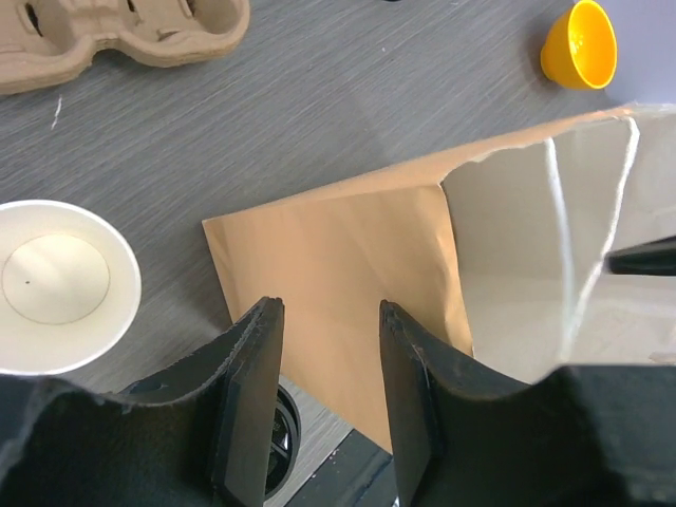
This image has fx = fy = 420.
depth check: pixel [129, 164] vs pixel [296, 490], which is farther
Pixel [296, 490].

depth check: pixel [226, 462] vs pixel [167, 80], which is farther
Pixel [167, 80].

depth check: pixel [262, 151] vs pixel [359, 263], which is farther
Pixel [262, 151].

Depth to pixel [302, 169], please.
39.1 centimeters.

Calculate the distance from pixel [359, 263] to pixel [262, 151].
24.8 centimeters.

